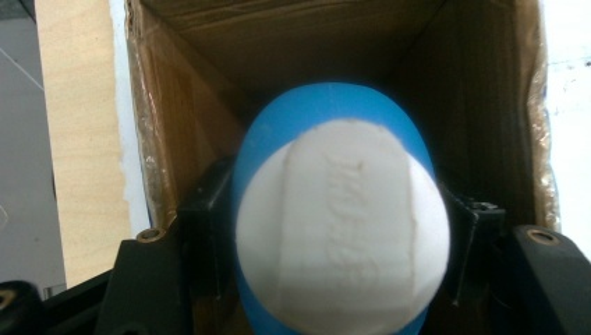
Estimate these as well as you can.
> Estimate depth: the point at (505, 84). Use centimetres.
7.7 centimetres
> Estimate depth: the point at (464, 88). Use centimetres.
9.6 centimetres
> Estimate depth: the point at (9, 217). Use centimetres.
102.0 centimetres
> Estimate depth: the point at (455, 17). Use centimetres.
9.8 centimetres
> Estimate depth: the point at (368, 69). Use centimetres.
15.6 centimetres
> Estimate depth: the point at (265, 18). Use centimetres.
9.6 centimetres
